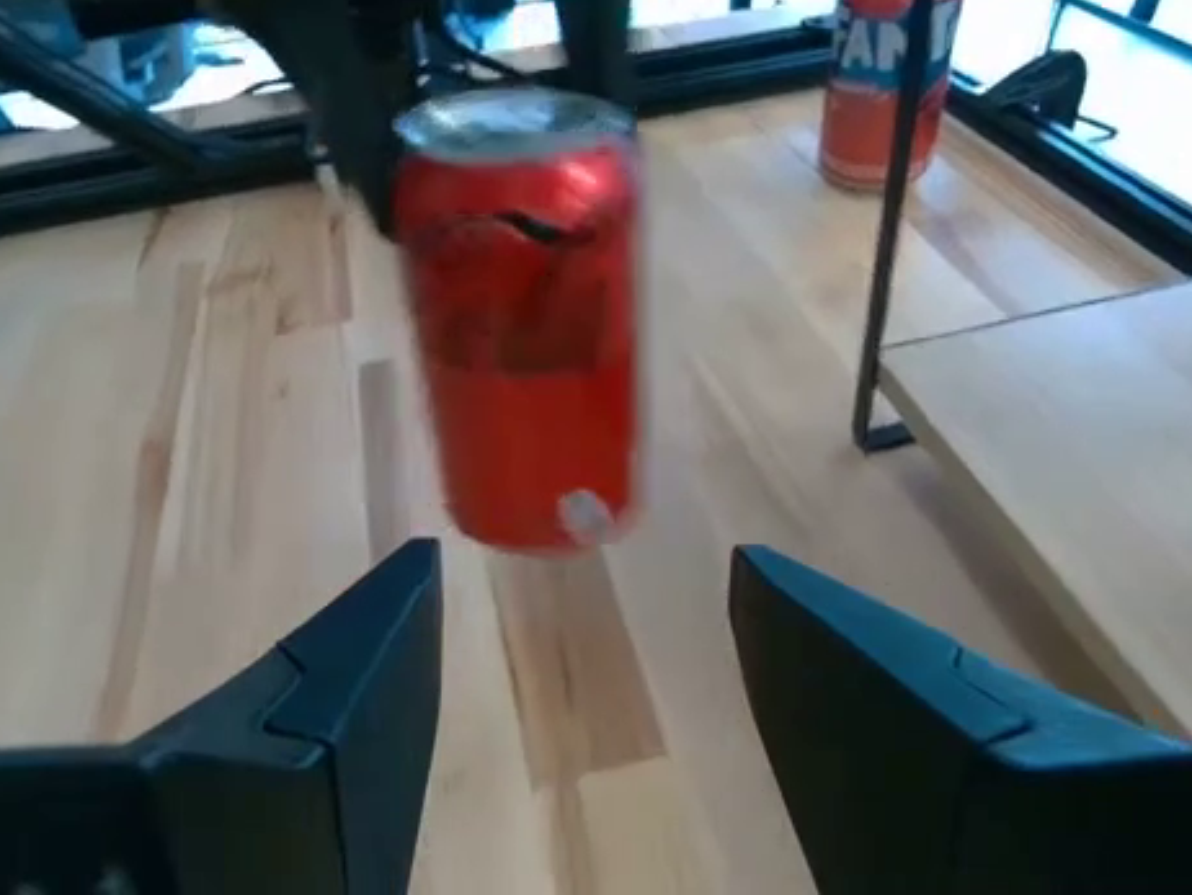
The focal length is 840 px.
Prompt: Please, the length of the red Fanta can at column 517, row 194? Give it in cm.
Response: 12.7

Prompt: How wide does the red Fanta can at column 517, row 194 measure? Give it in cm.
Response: 5.8

